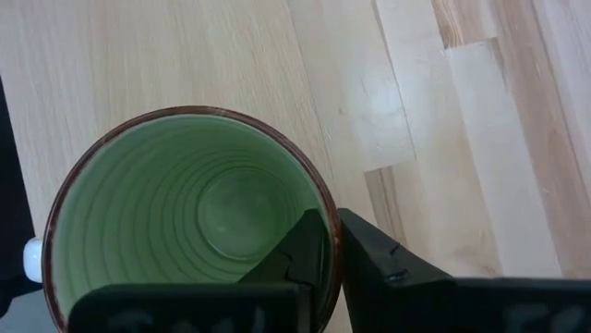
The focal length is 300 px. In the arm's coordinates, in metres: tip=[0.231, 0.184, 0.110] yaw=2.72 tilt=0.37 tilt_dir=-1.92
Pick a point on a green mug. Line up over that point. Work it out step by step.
Green mug: at (189, 217)
Where the gripper would land: (314, 192)
Gap right in the image: about -0.067 m
Gap up in the image: about -0.007 m
Image right, in the arm's axes = (cos(yaw), sin(yaw)) = (cos(2.72), sin(2.72)) = (-0.912, 0.409)
Image up, in the arm's axes = (-sin(yaw), cos(yaw)) = (-0.409, -0.912)
Move = gap right * image right + gap up * image up = -0.067 * (-0.912, 0.409) + (-0.007) * (-0.409, -0.912) = (0.064, -0.021) m
Target = tip + move = (0.231, 0.184) + (0.064, -0.021) = (0.295, 0.163) m
Length of the move = sqrt(0.064^2 + (-0.021)^2) = 0.067 m
Lined up already (within 0.02 m)? 0.067 >= 0.02, so no
